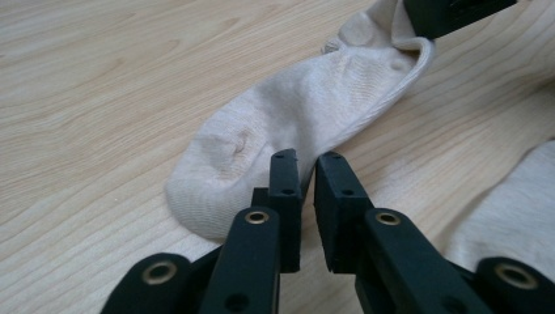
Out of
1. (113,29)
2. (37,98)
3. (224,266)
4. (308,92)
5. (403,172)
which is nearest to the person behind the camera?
(224,266)

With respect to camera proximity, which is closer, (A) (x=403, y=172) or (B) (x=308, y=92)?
(B) (x=308, y=92)

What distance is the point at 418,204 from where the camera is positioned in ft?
0.41

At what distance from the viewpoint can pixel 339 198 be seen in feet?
0.24

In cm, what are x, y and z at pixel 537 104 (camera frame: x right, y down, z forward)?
(14.3, -2.9, 15.6)

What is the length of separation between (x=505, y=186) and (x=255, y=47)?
167mm

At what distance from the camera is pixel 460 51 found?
0.19 m

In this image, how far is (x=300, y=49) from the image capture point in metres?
0.20

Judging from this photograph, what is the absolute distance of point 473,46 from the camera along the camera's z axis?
18.9 cm

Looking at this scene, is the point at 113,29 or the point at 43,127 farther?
the point at 113,29

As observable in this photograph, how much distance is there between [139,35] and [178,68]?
0.06 metres

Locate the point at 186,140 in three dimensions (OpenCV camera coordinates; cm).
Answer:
(-5.0, -0.9, 15.5)

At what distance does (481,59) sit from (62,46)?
30.0cm

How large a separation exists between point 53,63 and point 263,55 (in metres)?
0.15

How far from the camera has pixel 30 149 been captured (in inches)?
6.17

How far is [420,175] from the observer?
13.4cm

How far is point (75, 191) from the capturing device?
13.9 centimetres

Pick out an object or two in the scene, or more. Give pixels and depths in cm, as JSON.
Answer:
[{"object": "sock", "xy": [308, 104], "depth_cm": 11.1}]
